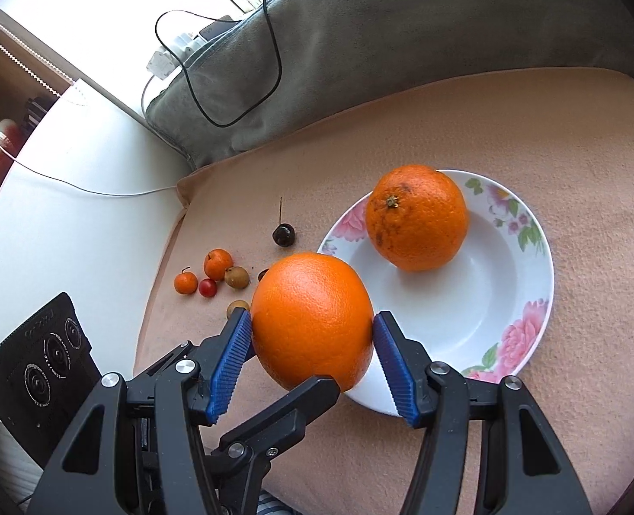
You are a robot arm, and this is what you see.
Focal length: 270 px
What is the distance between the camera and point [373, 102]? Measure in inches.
approx. 11.4in

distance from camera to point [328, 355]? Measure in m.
approx. 0.108m

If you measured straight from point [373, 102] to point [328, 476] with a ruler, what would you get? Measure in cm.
approx. 39.3cm

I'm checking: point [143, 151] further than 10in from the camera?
yes

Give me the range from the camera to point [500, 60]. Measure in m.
approx. 0.184m

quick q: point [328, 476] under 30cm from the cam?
yes

